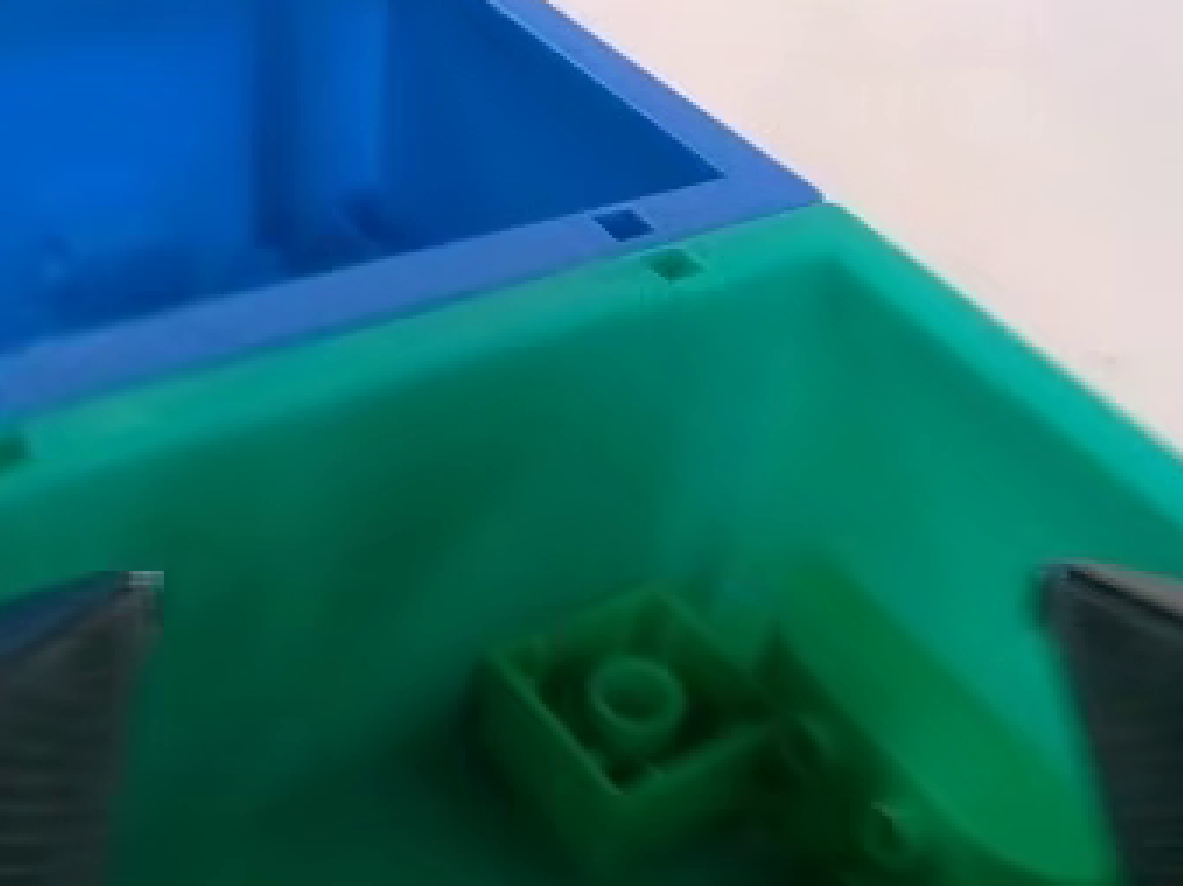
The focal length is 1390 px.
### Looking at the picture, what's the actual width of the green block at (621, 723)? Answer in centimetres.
3.7 centimetres.

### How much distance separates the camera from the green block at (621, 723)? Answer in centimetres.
19.2 centimetres.

